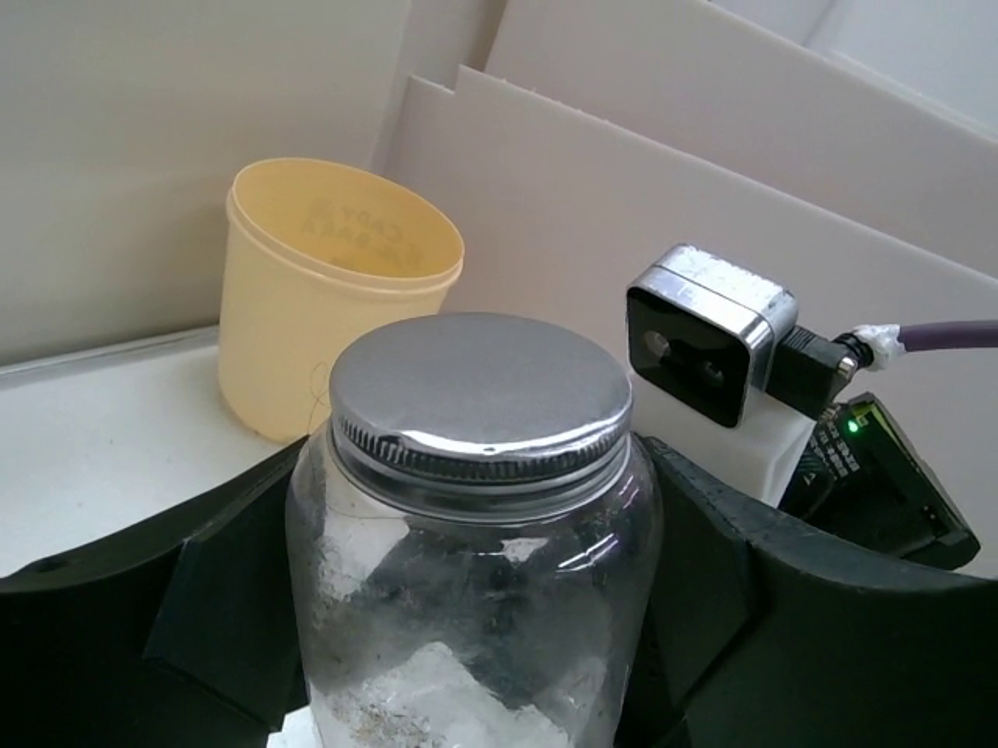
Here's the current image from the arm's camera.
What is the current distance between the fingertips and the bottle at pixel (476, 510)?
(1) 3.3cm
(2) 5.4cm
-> 2
